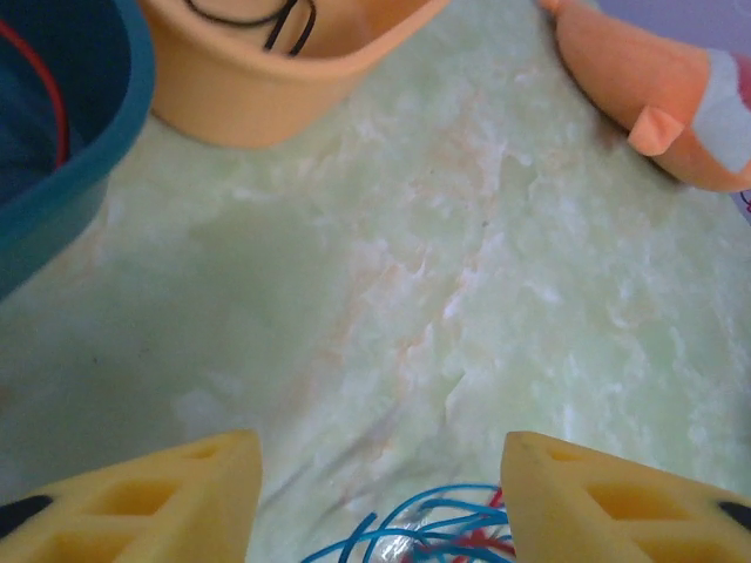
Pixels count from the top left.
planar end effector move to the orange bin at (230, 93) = left 0.05 metres, up 0.05 metres
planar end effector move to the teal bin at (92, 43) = left 0.08 metres, up 0.07 metres
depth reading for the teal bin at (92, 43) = 0.13 metres
